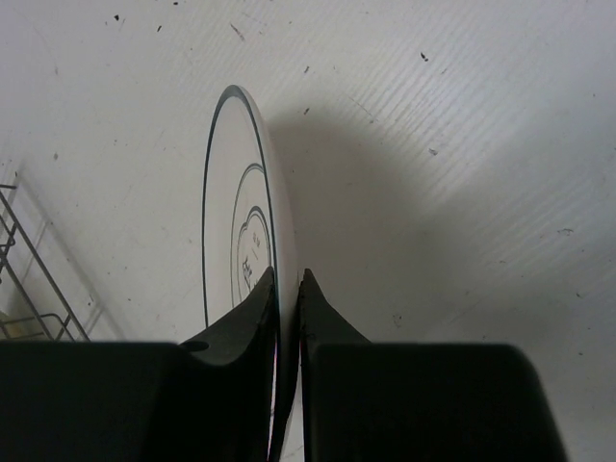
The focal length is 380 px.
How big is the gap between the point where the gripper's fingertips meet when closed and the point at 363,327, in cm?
7.3

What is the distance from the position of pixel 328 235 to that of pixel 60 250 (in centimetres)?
29.0

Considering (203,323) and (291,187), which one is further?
(203,323)

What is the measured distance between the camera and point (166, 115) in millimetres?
259

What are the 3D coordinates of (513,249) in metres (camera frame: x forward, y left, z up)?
(0.165, -0.090, -0.006)

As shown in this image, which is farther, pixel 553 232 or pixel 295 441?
pixel 295 441

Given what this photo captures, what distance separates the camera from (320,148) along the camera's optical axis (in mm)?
204

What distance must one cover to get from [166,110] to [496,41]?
0.203 meters

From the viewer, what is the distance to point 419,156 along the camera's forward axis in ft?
0.589

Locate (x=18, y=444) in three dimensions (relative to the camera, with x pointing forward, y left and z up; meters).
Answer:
(0.029, 0.023, -0.016)

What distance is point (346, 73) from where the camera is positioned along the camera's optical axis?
0.191 meters

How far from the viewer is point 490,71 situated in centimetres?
16.0

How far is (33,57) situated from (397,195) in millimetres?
348

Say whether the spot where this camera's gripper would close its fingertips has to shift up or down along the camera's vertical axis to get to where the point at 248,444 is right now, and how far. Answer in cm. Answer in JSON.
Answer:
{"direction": "down", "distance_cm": 2.4}

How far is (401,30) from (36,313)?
42.3cm

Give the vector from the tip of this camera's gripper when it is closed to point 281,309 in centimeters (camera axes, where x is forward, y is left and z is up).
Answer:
(-3.3, 0.2, -0.6)

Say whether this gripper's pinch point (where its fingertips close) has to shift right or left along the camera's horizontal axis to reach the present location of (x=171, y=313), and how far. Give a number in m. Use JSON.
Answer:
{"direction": "left", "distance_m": 0.098}

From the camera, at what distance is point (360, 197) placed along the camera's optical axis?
7.76 inches

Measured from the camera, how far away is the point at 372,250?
19.7 centimetres

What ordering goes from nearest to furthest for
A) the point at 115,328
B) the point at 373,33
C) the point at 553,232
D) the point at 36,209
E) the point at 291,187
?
the point at 553,232 → the point at 373,33 → the point at 291,187 → the point at 115,328 → the point at 36,209

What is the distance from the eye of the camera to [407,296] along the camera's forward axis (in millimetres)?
192

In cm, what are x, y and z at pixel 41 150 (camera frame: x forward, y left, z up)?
(34.5, 24.7, 8.0)

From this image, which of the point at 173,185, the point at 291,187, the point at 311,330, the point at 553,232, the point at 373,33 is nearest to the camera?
the point at 311,330

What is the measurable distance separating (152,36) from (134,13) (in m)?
0.025

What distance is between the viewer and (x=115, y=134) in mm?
289

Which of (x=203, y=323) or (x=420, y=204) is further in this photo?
(x=203, y=323)

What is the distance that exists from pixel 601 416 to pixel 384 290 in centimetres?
10.5
